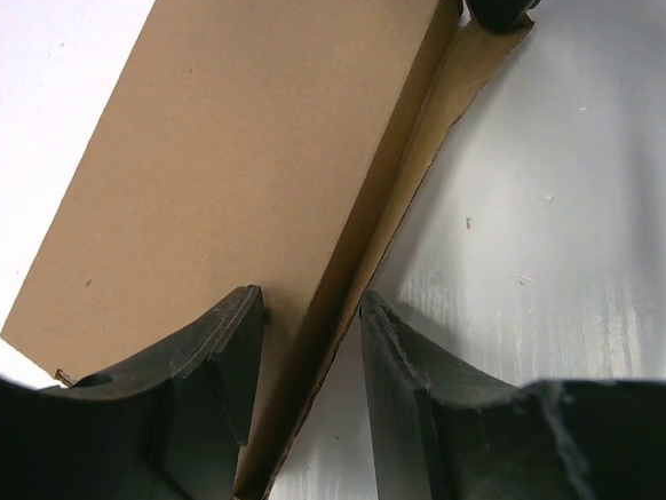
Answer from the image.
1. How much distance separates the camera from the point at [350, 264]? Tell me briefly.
Measured from the camera, the point at [350, 264] is 164 millimeters away.
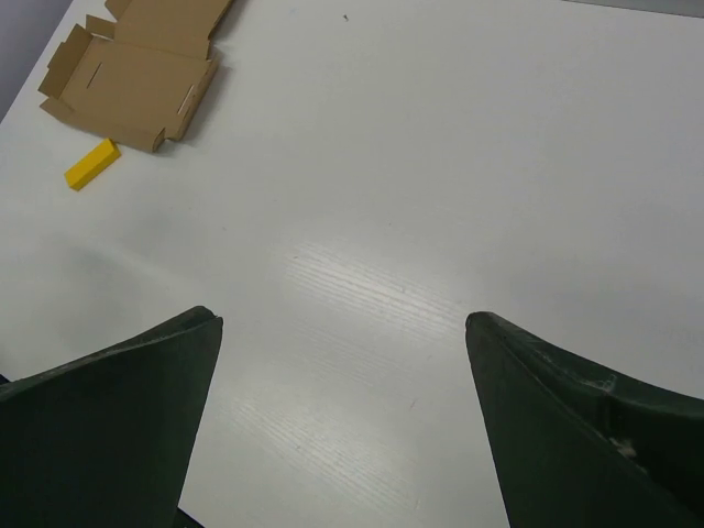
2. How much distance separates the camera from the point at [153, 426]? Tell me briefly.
Measured from the camera, the point at [153, 426] is 98 millimeters away.
